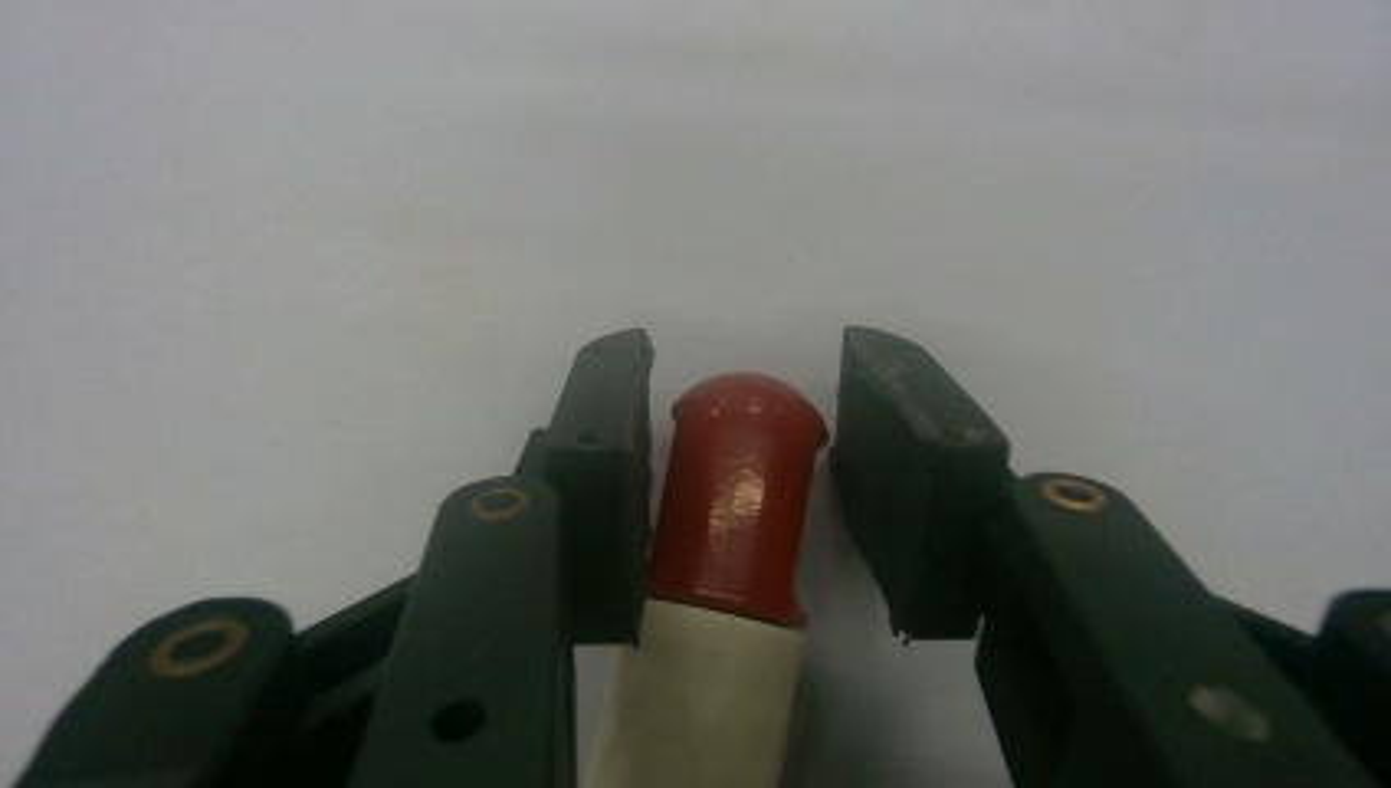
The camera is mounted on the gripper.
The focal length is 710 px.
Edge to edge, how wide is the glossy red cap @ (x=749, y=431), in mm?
18 millimeters wide.
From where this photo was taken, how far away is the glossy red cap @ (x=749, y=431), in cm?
It's roughly 8.8 centimeters from the lens.
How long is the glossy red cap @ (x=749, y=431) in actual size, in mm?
I'd guess 29 millimeters.
